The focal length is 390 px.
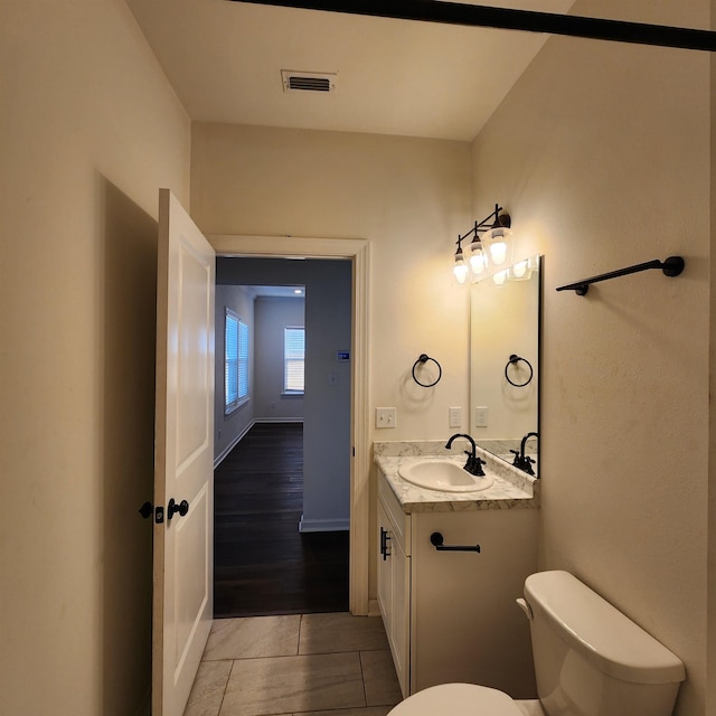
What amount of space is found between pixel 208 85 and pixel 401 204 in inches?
42.1

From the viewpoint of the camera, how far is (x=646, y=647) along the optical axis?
98cm

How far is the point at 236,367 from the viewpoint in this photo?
652cm

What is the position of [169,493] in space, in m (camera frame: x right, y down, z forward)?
(-0.65, 0.47, 1.35)

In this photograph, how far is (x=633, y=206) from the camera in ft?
3.64

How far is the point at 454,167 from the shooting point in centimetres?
222

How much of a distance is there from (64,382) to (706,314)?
1593 millimetres

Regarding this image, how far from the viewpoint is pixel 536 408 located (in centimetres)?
161

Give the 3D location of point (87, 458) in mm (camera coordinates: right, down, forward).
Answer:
(-798, 296, 1165)

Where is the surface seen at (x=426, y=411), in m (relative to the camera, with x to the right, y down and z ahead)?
(0.38, 0.30, 2.20)

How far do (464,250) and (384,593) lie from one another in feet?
5.98

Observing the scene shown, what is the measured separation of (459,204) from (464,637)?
2079mm

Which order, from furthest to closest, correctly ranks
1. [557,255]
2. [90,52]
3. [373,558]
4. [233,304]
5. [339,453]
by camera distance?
[233,304] → [339,453] → [373,558] → [557,255] → [90,52]

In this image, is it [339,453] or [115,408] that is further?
[339,453]

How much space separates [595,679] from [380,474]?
1.19 m

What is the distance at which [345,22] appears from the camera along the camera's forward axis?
1.43m

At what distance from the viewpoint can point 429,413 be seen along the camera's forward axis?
221 centimetres

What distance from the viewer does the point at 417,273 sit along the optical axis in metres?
2.20

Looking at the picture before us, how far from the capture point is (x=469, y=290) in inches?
87.7

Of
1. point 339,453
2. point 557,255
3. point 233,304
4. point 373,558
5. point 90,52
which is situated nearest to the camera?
point 90,52

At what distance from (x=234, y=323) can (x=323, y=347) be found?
3461mm

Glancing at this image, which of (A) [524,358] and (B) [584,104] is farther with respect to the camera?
(A) [524,358]
